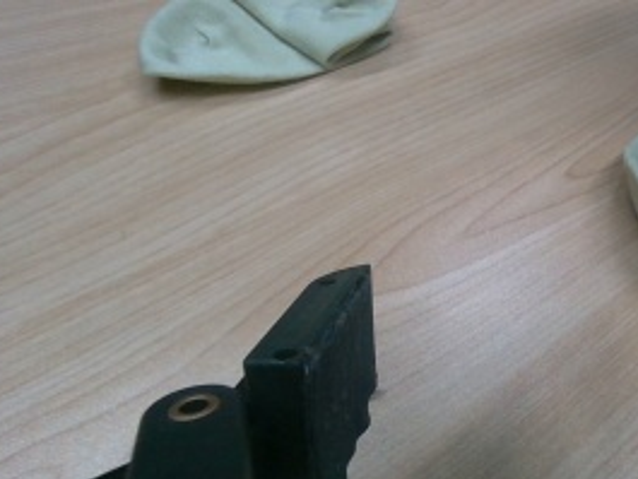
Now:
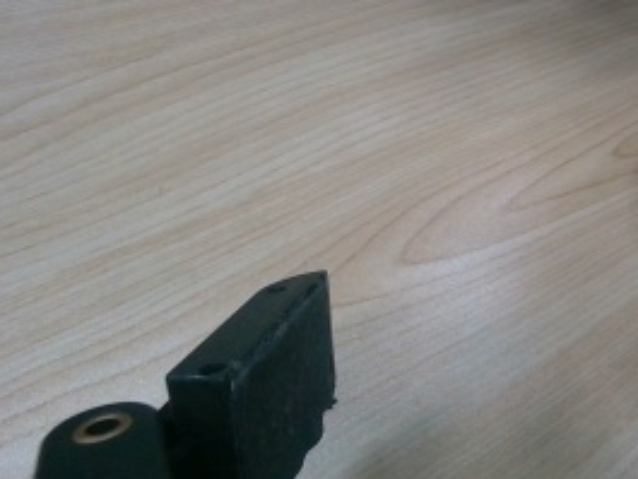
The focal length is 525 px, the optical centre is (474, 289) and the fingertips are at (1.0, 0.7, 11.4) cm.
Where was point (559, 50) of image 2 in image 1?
[512, 76]
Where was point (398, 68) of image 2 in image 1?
[355, 100]
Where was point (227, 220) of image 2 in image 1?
[191, 260]
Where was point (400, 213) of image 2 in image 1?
[361, 244]
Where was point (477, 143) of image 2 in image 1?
[435, 171]
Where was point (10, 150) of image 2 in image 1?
out of view
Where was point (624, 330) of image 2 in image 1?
[580, 348]
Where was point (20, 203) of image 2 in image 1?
out of view
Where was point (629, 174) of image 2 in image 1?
[582, 195]
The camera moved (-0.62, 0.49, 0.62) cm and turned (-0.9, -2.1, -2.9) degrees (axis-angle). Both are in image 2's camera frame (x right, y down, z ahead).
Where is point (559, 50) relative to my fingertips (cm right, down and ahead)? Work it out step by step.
In image 1: (512, 76)
Lens distortion: small
With the camera's turn undone = (512, 76) rotated by (0.9, 2.1, 2.9) degrees = (543, 68)
Shift in y = 68 - 50 = 18 px
Pixels from centre = 68 - 289 = -221 px
Depth = (focal length * move down - pixels from centre * move ahead) / shift = (525 * 0.49 - (-221) * 0.62) / 18 = (257.25 - (-137.02)) / 18 = 394.27 / 18 = 21.9 cm
Right of the camera = (x - centre x) * depth / focal length = (559 - 474) * 21.9 / 525 = 3.5 cm
Down from the camera = (y - centre y) * depth / focal length = (50 - 289) * 21.9 / 525 = -10.0 cm
From the fingertips = (right, down, depth) - fingertips = (3.5, -10.0, 21.9) - (1.0, 0.7, 11.4) = (2.5, -10.7, 10.5) cm
If I closed now, would that point be between the fingertips? no
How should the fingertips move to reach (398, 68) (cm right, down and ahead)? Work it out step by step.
In image 1: (355, 100)
Lens distortion: small
With the camera's turn undone = (355, 100) rotated by (0.9, 2.1, 2.9) degrees = (384, 87)
Shift in y = 87 - 68 = 19 px
Pixels from centre = 87 - 289 = -202 px
Depth = (focal length * move down - pixels from centre * move ahead) / shift = (525 * 0.49 - (-202) * 0.62) / 19 = (257.25 - (-125.24)) / 19 = 382.49 / 19 = 20.1 cm
Right of the camera = (x - centre x) * depth / focal length = (398 - 474) * 20.1 / 525 = -2.9 cm
Down from the camera = (y - centre y) * depth / focal length = (68 - 289) * 20.1 / 525 = -8.5 cm
From the fingertips = (right, down, depth) - fingertips = (-2.9, -8.5, 20.1) - (1.0, 0.7, 11.4) = (-3.9, -9.2, 8.7) cm
If I closed now, would that point be between the fingertips? no
